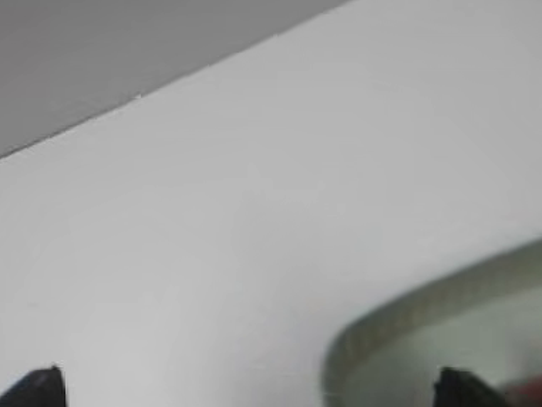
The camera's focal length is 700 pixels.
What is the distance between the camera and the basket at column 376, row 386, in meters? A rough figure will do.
About 0.39 m
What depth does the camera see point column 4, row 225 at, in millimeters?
About 415 mm
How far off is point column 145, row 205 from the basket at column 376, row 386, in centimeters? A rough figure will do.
About 17 cm
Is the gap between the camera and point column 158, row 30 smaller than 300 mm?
No
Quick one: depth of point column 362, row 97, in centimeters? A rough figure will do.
About 45 cm
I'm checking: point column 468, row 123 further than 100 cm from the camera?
No
